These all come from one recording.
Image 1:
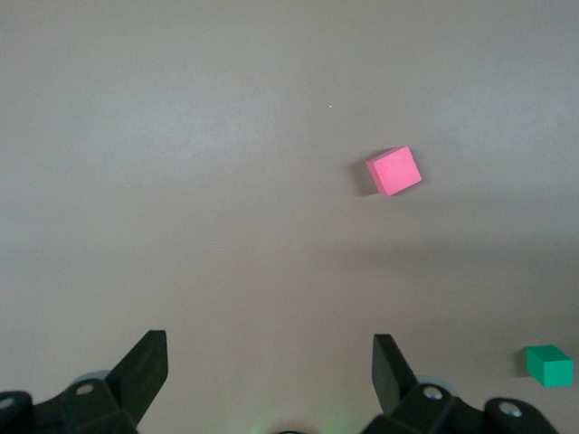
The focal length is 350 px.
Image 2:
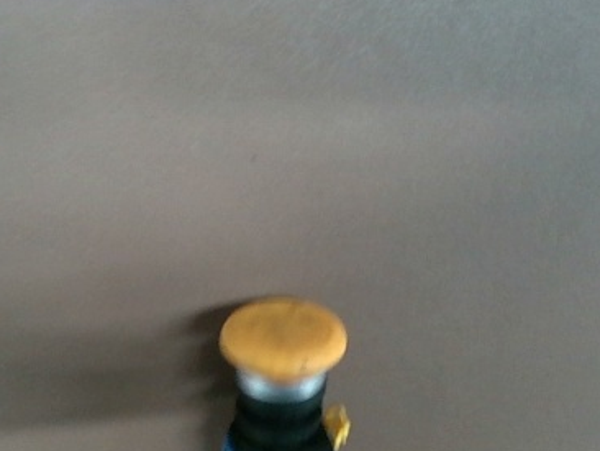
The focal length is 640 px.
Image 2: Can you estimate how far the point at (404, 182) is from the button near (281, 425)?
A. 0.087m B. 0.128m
A

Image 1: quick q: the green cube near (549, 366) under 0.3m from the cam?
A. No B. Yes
A

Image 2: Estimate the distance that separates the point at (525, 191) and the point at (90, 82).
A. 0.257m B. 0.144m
B

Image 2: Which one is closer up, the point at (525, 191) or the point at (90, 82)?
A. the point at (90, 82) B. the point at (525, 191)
A

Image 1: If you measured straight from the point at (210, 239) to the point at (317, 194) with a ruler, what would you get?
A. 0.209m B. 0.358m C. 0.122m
A

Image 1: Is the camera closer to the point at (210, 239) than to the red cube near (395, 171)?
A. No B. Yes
A

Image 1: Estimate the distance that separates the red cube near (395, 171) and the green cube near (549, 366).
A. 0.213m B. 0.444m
B

